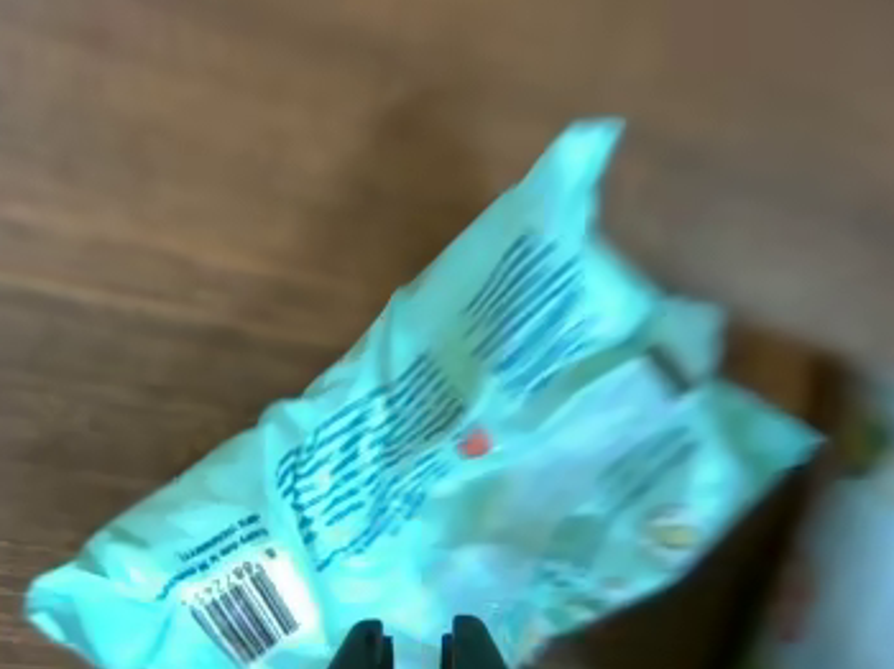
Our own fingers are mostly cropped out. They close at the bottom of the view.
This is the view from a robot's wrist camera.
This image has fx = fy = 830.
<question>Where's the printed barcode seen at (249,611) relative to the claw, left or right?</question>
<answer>Left.</answer>
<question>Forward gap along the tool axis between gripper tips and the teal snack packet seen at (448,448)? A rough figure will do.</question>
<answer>4 centimeters.</answer>
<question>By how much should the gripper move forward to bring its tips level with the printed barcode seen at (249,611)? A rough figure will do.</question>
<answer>4 centimeters.</answer>
